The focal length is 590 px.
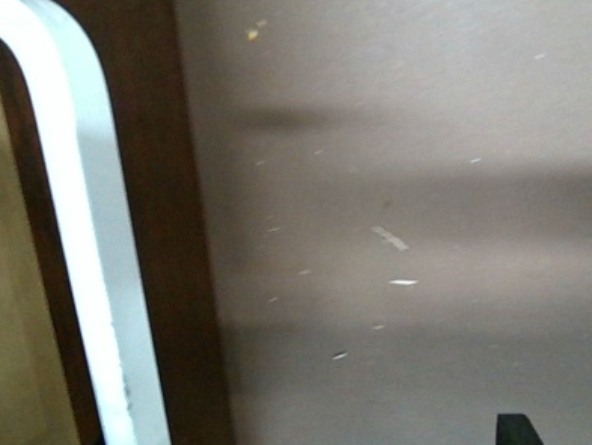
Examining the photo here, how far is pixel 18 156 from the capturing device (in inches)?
5.98

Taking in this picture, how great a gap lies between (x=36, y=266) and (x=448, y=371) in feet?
0.592

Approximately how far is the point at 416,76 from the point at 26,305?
0.522 feet

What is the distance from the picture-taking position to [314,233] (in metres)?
0.262

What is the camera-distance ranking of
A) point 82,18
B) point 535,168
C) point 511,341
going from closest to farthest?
point 82,18, point 535,168, point 511,341

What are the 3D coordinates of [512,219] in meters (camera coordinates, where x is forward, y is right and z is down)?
(0.232, 0.089, -0.001)

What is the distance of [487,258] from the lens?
24.0 cm

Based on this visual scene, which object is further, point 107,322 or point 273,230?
point 273,230

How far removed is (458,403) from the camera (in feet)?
0.863

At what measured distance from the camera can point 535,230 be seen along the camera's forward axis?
0.230m

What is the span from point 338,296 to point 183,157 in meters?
0.092

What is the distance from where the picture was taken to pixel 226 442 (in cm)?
28.6

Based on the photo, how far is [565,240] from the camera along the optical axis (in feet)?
0.746

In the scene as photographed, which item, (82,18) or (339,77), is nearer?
(82,18)

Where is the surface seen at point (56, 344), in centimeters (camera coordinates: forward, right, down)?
(16.0, -6.3, 3.2)

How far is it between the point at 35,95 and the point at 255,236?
0.161 metres

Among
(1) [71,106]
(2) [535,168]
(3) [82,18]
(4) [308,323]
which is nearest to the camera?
(1) [71,106]

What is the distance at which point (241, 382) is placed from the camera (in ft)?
0.979

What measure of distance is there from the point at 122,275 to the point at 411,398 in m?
0.183

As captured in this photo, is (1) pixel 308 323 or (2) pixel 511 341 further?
(1) pixel 308 323

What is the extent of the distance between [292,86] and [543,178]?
10.9 cm

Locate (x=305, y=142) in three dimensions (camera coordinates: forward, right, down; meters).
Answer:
(0.252, 0.004, -0.034)

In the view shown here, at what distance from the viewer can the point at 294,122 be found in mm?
251
